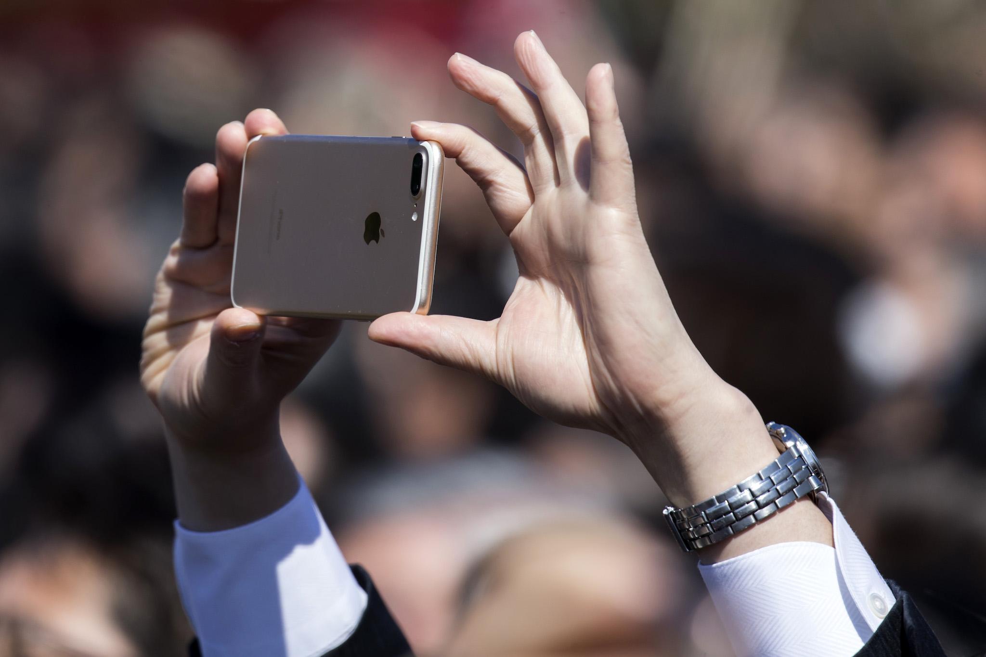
**Question:** Need the wristwatch's length.
A. 35 mm
B. 61 mm
**Answer:** B.

**Question:** Looking at the gold iphone, how wide is it?
A. 52 mm
B. 87 mm
**Answer:** B.

**Question:** How far is it from the wristwatch seen at <751, 495> over to the gold iphone seen at <336, 225>?
A. 54 mm
B. 441 mm
C. 219 mm
D. 109 mm
**Answer:** C.

